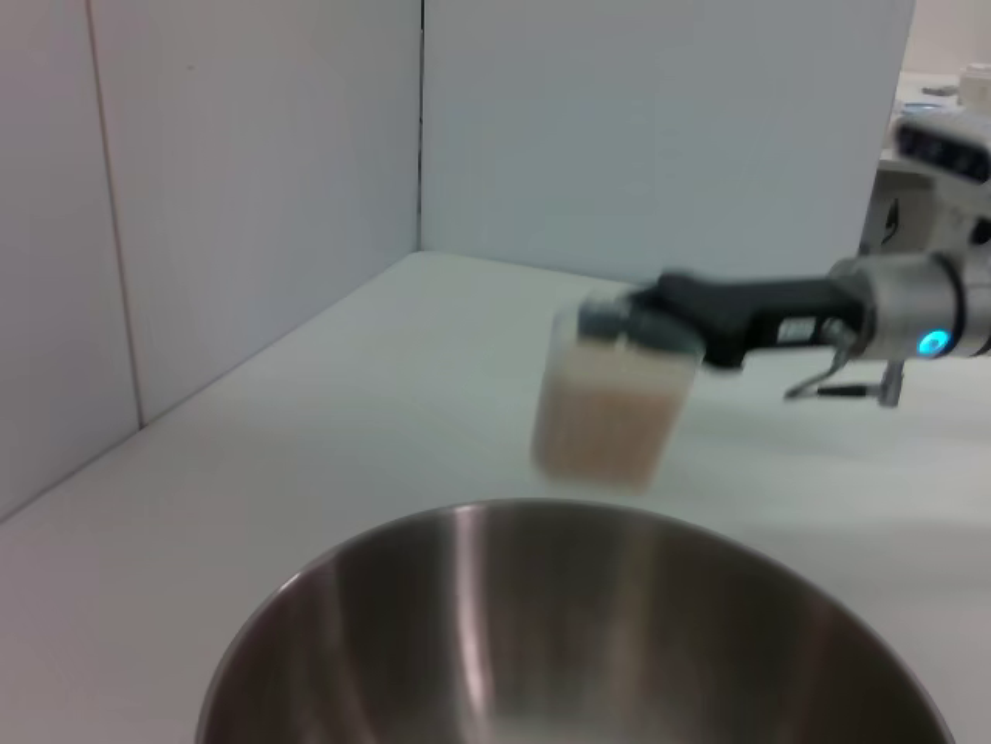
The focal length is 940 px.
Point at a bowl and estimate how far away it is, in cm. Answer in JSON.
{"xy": [531, 620], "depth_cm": 37.7}
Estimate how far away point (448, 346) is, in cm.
71.7
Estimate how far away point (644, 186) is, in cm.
82.0
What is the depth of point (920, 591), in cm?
47.9
